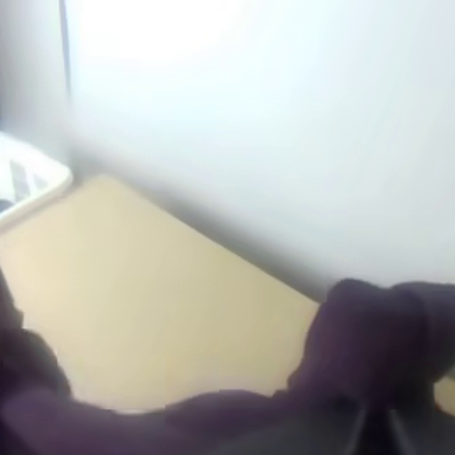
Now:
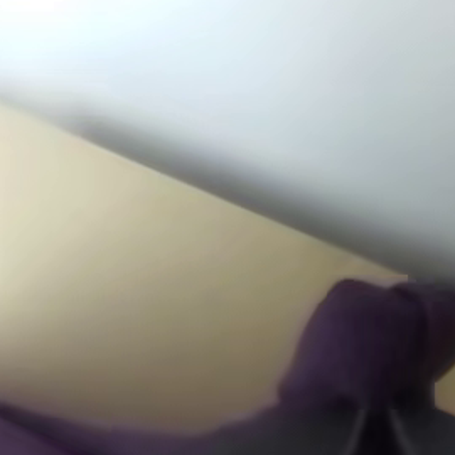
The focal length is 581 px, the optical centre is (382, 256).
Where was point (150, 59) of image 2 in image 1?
[242, 170]
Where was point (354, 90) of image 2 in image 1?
[397, 230]
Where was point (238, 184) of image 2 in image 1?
[297, 273]
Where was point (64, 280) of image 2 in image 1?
[187, 333]
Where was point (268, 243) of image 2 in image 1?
hidden
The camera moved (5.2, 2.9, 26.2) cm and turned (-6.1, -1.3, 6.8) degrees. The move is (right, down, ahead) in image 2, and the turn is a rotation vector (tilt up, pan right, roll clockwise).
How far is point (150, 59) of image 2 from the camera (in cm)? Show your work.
Match in image 1: (242, 170)
Lens distortion: too large to triangulate
Estimated depth ≈ 62.3 cm
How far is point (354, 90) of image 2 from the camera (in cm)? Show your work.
Match in image 1: (397, 230)
Lens distortion: too large to triangulate
Estimated depth ≈ 50.2 cm
